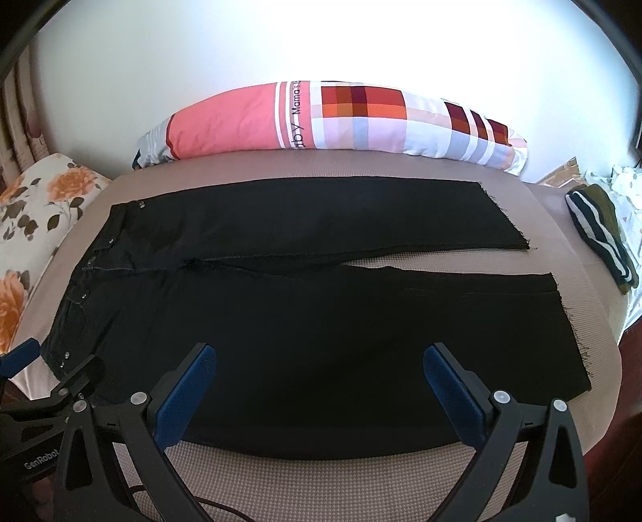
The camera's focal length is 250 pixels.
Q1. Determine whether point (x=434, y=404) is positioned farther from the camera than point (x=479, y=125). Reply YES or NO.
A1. NO

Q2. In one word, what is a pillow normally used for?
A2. Sleeping

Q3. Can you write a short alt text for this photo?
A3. A pair of black trousers lies flat on a beige bed in front of two robot grippers with blue pads.

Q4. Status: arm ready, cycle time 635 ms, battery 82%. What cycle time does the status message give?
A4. 635 ms

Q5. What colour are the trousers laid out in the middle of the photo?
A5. The trousers are black.

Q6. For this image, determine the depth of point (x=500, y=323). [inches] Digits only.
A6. 8.9

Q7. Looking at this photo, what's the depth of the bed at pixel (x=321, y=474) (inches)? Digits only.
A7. 5.8

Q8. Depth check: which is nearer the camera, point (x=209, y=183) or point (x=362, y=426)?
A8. point (x=362, y=426)

